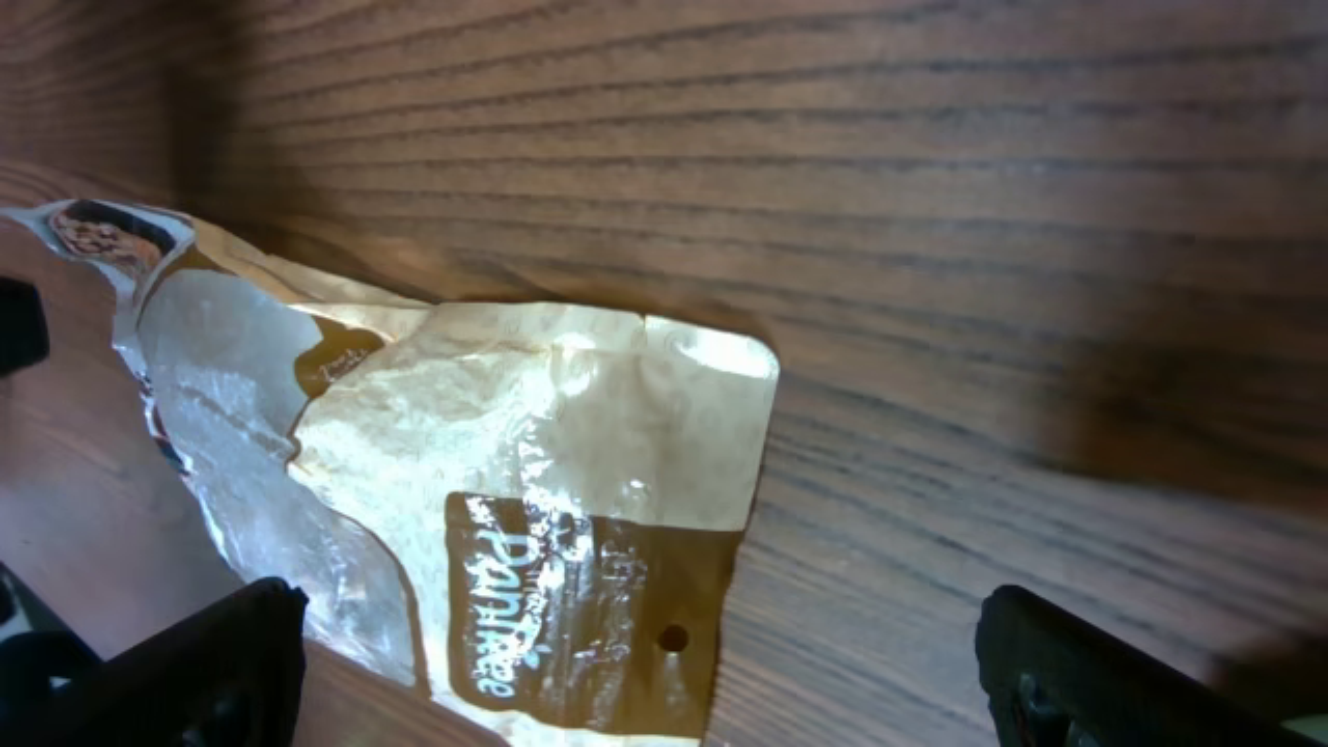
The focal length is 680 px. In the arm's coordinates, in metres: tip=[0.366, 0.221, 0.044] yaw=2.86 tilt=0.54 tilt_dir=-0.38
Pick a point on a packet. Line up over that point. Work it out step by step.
Packet: at (478, 463)
Going straight down, the gripper lands at: (790, 462)
Offset right in the picture: about -0.058 m
Offset up in the picture: about -0.003 m
Picture right, in the arm's axes = (cos(yaw), sin(yaw)) = (cos(2.86), sin(2.86)) = (-0.961, 0.278)
Picture up, in the arm's axes = (-sin(yaw), cos(yaw)) = (-0.278, -0.961)
Move = offset right * picture right + offset up * picture up = -0.058 * (-0.961, 0.278) + (-0.003) * (-0.278, -0.961) = (0.057, -0.013) m
New position = tip + move = (0.366, 0.221) + (0.057, -0.013) = (0.423, 0.208) m
Distance to move = sqrt(0.057^2 + (-0.013)^2) = 0.058 m
Lined up before the move (within 0.02 m)? 0.058 >= 0.02, so no
